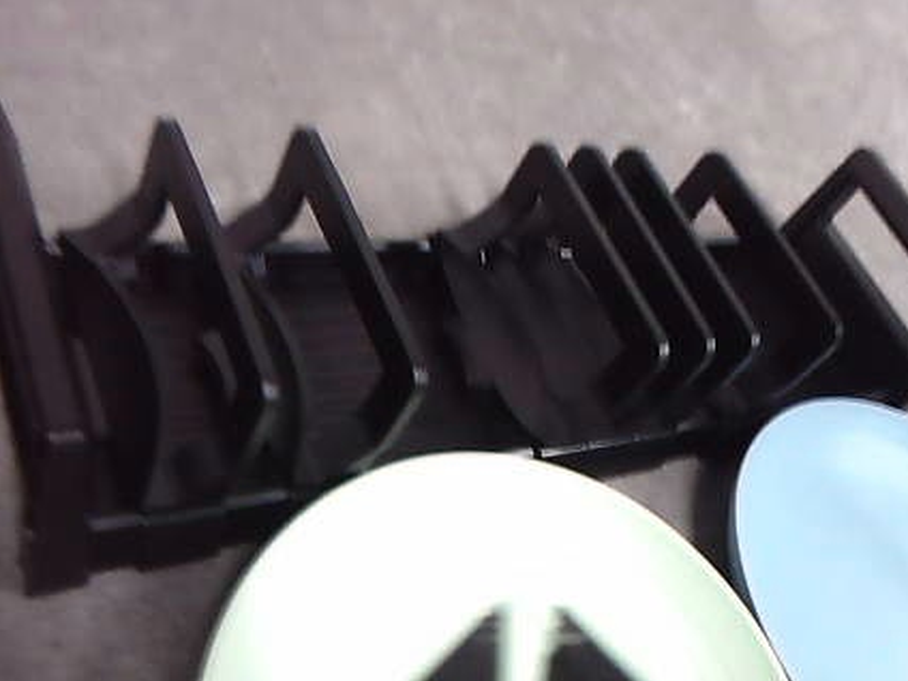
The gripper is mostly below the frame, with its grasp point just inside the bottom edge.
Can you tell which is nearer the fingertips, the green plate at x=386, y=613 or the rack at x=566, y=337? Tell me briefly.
Should be the green plate.
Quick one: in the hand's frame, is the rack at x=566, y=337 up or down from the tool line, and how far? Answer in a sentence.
You'd move 2.4 cm down.
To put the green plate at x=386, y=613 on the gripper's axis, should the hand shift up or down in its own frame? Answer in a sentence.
Go down.
